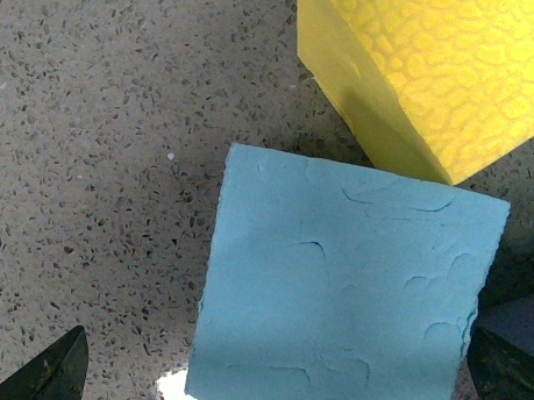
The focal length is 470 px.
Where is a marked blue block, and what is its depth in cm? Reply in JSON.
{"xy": [348, 269], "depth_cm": 9.8}
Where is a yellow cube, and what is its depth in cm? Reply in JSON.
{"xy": [448, 54], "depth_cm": 8.7}
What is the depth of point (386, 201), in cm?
9.6
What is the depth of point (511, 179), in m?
0.146
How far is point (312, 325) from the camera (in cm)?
10.0
